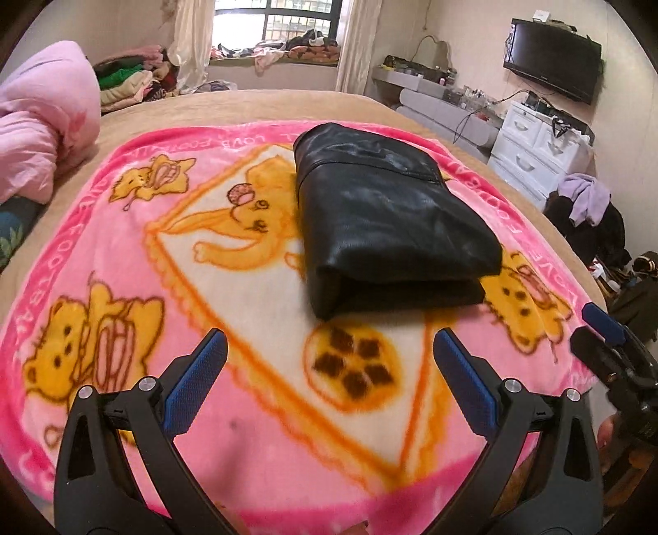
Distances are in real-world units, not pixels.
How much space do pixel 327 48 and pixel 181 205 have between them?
2799 millimetres

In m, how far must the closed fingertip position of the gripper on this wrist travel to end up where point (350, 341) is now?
0.104

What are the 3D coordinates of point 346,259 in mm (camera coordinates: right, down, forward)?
(14, -2, 200)

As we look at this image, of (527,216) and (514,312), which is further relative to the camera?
(527,216)

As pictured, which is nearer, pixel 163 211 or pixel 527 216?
pixel 163 211

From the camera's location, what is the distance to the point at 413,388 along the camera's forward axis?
0.194 metres

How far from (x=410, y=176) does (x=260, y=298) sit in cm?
23.8

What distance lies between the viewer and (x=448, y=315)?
0.260 metres

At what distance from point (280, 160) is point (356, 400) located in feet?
1.522

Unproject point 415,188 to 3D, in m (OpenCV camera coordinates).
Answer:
(0.099, -0.083, 0.267)

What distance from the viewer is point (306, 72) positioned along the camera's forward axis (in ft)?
7.158

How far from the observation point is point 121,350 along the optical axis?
6.67 inches

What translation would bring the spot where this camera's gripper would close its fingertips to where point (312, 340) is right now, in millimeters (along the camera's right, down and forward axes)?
(-14, 36, 90)

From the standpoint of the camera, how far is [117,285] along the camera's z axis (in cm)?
22.0

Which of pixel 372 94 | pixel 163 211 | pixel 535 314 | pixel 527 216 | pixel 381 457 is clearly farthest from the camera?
pixel 372 94

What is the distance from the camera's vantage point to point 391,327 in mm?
241

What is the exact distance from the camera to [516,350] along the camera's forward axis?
0.739 feet

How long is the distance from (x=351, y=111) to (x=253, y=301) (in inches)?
40.87

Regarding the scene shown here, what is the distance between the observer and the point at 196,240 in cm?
29.6

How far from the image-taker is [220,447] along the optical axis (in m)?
0.137

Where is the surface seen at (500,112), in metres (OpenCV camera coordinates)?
(1.174, -1.017, 1.205)

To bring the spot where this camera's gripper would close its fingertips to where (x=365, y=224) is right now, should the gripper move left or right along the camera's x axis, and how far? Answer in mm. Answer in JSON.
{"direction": "right", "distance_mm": 33}

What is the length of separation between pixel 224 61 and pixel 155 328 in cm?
288.4

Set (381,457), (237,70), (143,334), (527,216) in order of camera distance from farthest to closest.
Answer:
(237,70) → (527,216) → (143,334) → (381,457)

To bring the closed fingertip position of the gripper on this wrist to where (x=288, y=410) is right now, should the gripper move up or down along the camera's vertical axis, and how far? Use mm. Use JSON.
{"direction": "down", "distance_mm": 79}

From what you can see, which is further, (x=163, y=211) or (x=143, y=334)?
(x=163, y=211)

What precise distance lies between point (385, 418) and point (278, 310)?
140 millimetres
